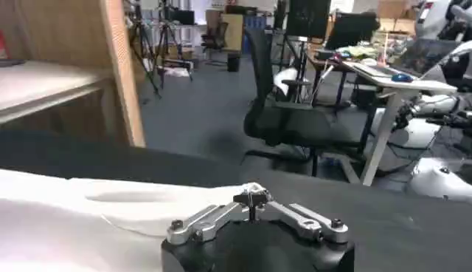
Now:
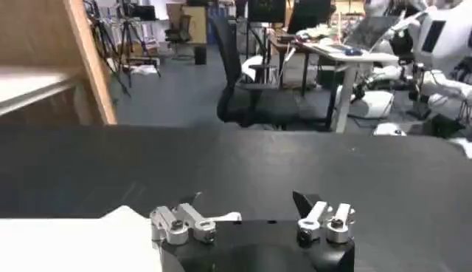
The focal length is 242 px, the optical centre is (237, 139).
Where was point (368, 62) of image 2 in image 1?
[417, 89]
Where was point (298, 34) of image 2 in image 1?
[338, 51]
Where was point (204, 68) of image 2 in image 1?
[236, 76]
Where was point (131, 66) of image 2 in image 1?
[165, 67]
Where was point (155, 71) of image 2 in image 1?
[187, 74]
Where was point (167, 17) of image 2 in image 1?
[205, 22]
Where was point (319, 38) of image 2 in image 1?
[361, 58]
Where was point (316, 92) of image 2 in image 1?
[351, 112]
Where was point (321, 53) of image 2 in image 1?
[362, 74]
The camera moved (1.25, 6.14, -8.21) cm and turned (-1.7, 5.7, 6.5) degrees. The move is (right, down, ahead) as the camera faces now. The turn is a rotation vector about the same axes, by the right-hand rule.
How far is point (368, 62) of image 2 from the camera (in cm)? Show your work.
Same point in image 1: (417, 89)
Lens distortion: small
With the camera's turn undone = (417, 89) rotated by (1.7, -5.7, -6.5) degrees = (377, 67)
Parallax in x = 377 − 368 = 9 px, too small to triangulate
Estimated depth ≈ 137.0 cm
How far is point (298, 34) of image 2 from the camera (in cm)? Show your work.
Same point in image 1: (338, 51)
Lens distortion: small
With the camera's turn undone = (338, 51) rotated by (1.7, -5.7, -6.5) degrees = (301, 37)
Parallax in x = 301 − 298 = 3 px, too small to triangulate
Estimated depth ≈ 216.5 cm
